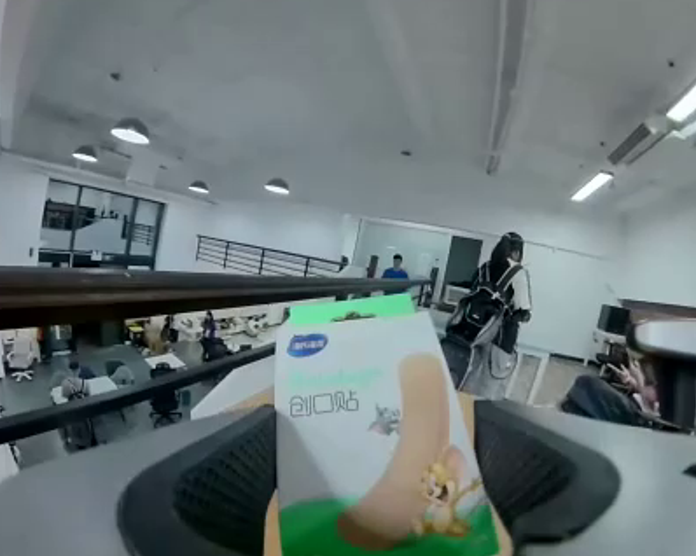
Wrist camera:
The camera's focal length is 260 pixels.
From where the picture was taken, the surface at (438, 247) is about 581.2 cm away.
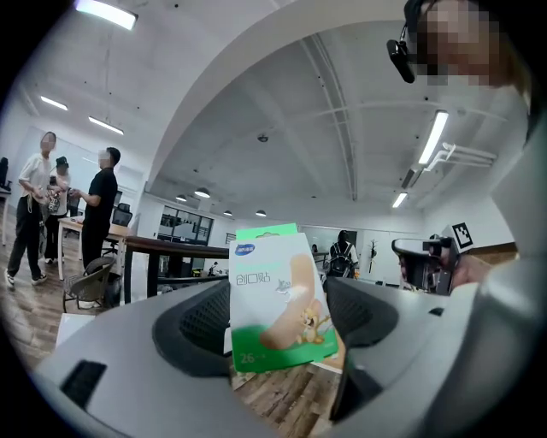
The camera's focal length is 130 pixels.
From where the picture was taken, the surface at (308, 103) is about 185.7 cm away.
